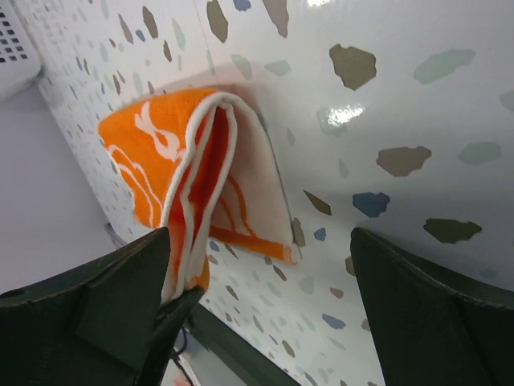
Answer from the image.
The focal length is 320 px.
Could you estimate how far the towel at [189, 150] is from the fingertips of the gripper? approx. 5.2 centimeters
